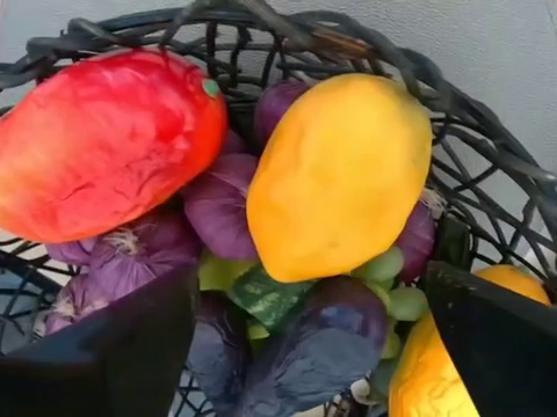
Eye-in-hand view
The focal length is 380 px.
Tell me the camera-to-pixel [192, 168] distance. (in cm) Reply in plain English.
Roughly 13.5 centimetres from the viewpoint.
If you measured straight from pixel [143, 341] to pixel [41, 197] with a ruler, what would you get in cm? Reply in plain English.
Around 8.9 centimetres, point to point.
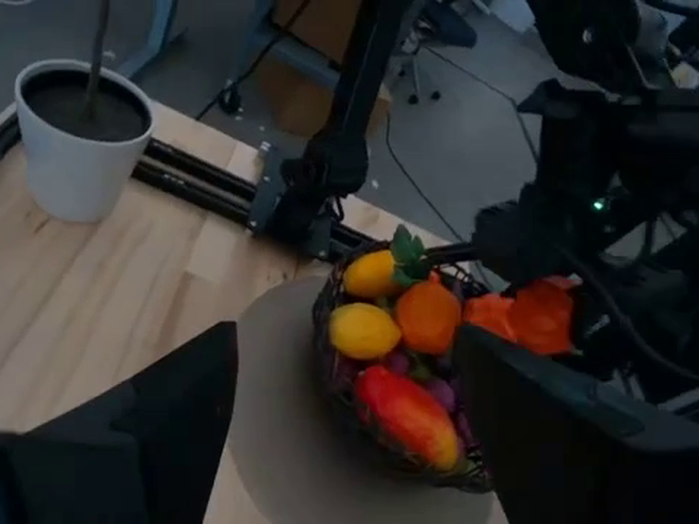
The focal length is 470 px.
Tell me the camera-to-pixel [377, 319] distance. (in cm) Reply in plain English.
Roughly 48.9 centimetres from the viewpoint.
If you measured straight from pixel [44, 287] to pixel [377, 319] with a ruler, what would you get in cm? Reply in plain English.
Around 34.4 centimetres, point to point.
